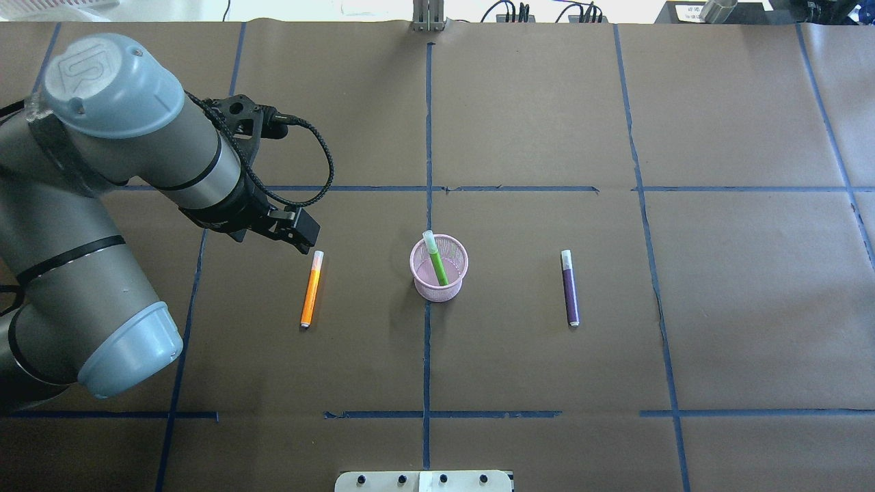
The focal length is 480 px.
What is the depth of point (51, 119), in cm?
33.2
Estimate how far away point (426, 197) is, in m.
0.889
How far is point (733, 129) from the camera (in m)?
0.947
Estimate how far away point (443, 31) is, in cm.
102.4
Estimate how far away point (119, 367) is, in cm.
35.7
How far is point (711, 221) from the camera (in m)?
0.882
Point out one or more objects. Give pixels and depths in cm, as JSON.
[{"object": "green highlighter pen", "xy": [428, 238], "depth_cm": 75.4}, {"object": "steel cup", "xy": [714, 11], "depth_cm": 107.4}, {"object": "purple highlighter pen", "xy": [571, 292], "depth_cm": 81.7}, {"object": "aluminium frame post", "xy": [428, 15], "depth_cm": 99.2}, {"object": "white red plastic basket", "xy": [9, 9], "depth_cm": 114.1}, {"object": "orange highlighter pen", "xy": [317, 260], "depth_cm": 84.1}]
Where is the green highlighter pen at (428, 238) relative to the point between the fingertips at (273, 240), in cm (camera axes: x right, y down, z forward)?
20.0, -0.6, 12.8
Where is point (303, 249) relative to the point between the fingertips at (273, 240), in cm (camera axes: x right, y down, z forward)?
4.6, 1.1, -2.5
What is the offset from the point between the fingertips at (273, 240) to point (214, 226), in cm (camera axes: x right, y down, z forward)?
-1.3, -1.3, -13.7
